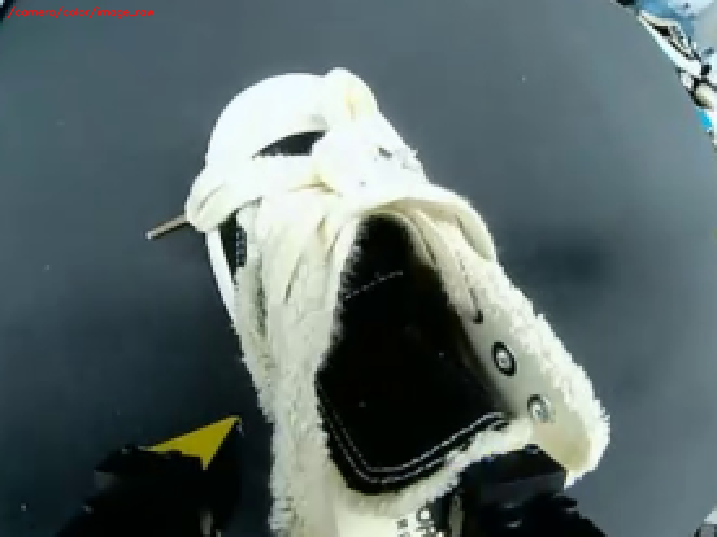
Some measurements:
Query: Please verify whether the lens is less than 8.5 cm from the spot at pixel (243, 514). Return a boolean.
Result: false
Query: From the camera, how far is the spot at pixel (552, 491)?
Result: 6.4 cm
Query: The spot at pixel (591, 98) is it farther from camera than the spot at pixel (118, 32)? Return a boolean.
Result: true
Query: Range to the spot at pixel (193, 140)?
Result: 17.9 cm
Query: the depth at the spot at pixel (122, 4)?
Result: 19.4 cm
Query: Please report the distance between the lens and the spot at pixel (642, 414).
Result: 20.7 cm
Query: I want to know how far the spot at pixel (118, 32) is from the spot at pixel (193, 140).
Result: 11.9 cm
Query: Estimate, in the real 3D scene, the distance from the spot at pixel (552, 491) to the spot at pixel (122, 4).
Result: 34.3 cm
